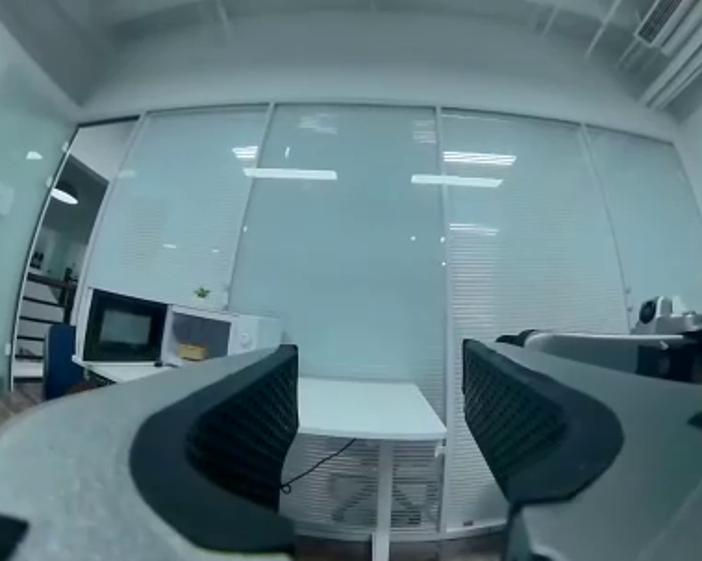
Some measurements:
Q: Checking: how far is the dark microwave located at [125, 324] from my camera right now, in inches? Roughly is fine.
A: I'd estimate 35 inches.
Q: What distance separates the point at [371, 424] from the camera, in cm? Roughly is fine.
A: I'd estimate 70 centimeters.
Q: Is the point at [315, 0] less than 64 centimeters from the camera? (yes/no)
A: no
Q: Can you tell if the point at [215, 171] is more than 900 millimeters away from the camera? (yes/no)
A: yes
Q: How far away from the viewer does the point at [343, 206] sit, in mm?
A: Close to 1406 millimeters.
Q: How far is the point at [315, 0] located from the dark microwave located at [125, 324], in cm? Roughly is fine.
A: They're about 257 centimeters apart.
